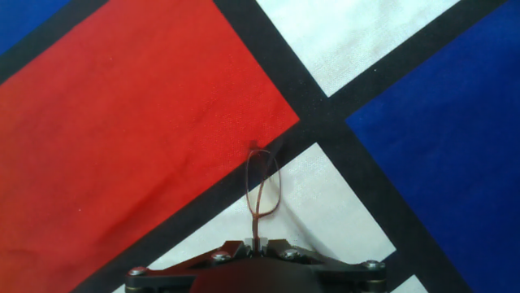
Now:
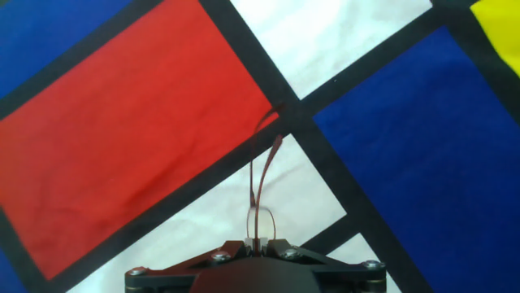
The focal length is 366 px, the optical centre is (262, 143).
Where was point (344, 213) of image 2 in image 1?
[393, 249]
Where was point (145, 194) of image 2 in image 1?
[124, 228]
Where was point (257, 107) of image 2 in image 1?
[270, 109]
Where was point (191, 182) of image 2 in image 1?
[184, 211]
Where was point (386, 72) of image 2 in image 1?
[444, 56]
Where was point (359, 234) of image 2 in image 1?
[414, 277]
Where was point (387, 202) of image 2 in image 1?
[451, 233]
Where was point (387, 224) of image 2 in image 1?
[451, 263]
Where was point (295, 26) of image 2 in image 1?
out of view
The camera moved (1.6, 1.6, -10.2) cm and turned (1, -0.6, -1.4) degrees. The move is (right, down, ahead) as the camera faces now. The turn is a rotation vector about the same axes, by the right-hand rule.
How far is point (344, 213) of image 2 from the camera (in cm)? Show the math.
Same point in image 1: (393, 249)
Lens distortion: small
Corrected for the turn = (393, 249) rotated by (-1, 0.6, 1.4) degrees = (395, 260)
Disparity in x = 395 - 344 = 51 px
Pixels from centre = 395 - 262 = 133 px
Depth = (focal length × move right - pixels from centre × move ahead) / disparity = (366 × 1.6 - 133 × (-10.2)) / 51 = (585.6 - (-1356.6)) / 51 = 1942.2 / 51 = 38.1 cm
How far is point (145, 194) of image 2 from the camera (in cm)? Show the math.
Same point in image 1: (124, 228)
Lens distortion: small
Corrected for the turn = (124, 228) rotated by (-1, 0.6, 1.4) degrees = (126, 231)
Disparity in y = 231 - 194 = 37 px
Pixels from centre = 231 - 143 = 88 px
Depth = (focal length × move down - pixels from centre × move ahead) / disparity = (366 × 1.6 - 88 × (-10.2)) / 37 = (585.6 - (-897.6)) / 37 = 1483.2 / 37 = 40.1 cm
